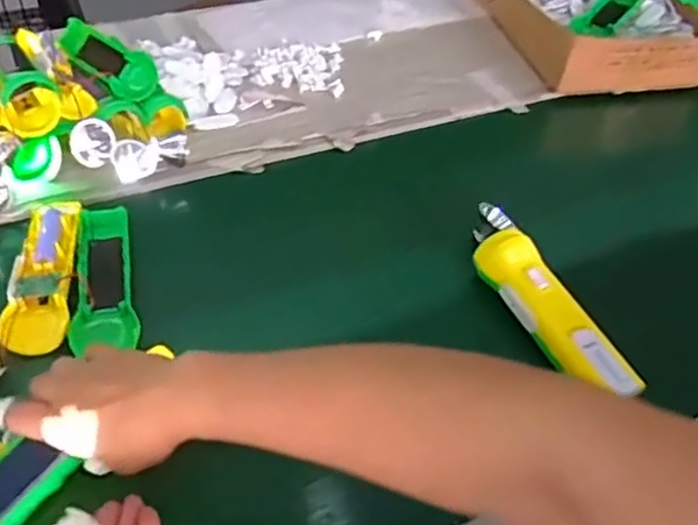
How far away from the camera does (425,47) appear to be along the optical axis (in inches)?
32.85

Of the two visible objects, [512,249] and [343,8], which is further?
[343,8]

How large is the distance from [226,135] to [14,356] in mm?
319

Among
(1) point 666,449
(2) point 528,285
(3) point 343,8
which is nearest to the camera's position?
(1) point 666,449

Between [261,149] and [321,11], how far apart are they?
0.963 feet

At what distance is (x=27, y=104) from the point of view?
0.612 meters

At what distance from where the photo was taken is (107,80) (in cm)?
68.9

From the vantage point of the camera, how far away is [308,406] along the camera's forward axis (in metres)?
0.358

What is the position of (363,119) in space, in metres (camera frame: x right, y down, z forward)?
(0.015, -0.157, 0.746)

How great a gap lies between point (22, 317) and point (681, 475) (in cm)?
45.5

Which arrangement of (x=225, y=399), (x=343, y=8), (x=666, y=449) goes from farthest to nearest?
1. (x=343, y=8)
2. (x=225, y=399)
3. (x=666, y=449)

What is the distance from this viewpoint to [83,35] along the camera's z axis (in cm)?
73.1

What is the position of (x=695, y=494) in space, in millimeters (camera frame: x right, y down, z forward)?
(130, 87, 271)

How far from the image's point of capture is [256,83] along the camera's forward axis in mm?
778

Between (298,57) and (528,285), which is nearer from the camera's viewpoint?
(528,285)

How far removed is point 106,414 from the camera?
39.8cm

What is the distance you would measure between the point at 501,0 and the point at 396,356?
0.685 metres

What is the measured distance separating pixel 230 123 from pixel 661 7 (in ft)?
1.824

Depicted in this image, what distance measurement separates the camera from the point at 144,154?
65.1 cm

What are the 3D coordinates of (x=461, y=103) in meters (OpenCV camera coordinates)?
(0.129, -0.184, 0.791)

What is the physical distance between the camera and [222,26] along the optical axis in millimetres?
874

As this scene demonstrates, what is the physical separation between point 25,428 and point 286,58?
53.2cm

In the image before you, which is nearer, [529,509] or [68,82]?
[529,509]
